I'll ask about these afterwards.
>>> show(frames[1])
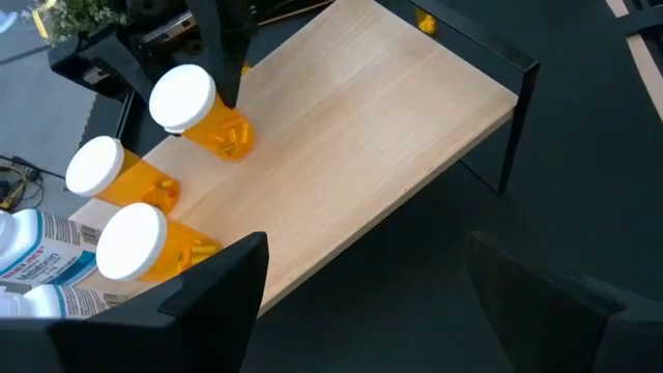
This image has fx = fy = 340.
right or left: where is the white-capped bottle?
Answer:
left
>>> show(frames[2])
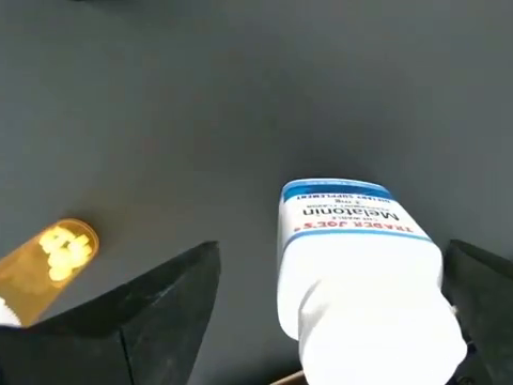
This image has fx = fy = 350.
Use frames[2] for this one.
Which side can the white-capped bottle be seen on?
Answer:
right
